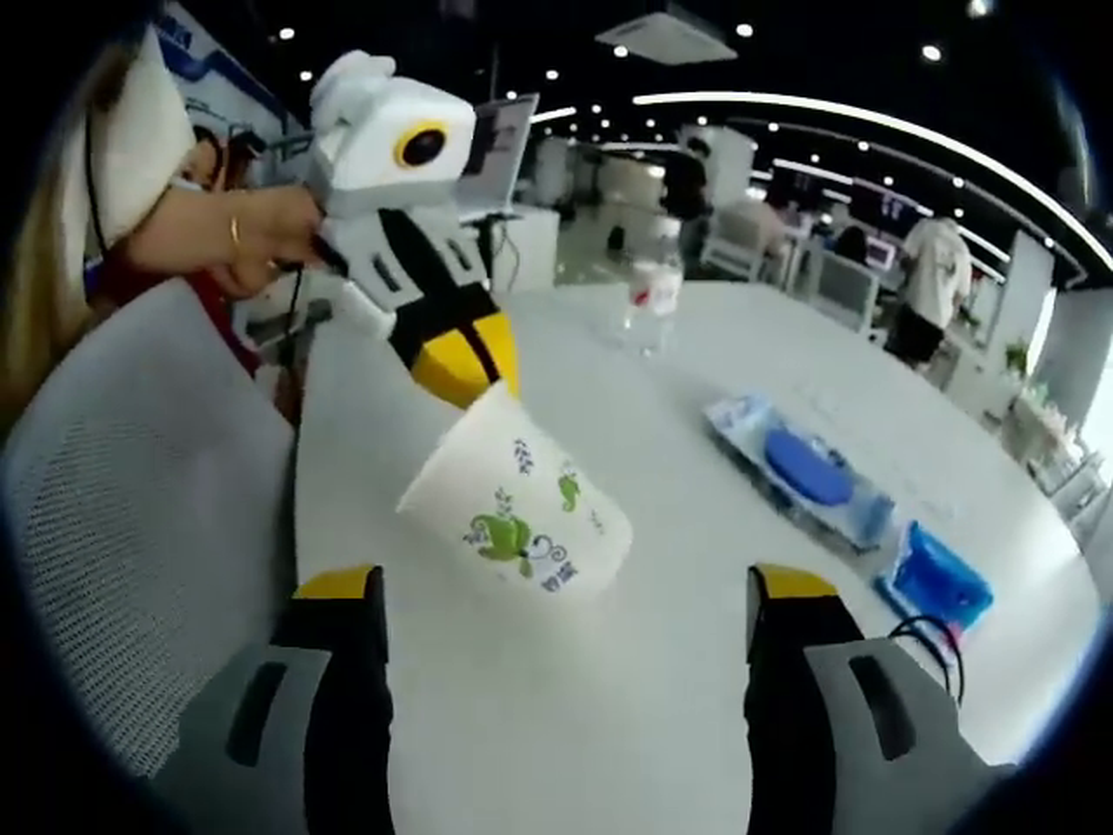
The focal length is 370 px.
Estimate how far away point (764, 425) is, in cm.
34.7
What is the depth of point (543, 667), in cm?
15.9
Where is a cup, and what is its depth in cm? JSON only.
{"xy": [517, 510], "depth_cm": 11.7}
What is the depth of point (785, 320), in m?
0.693
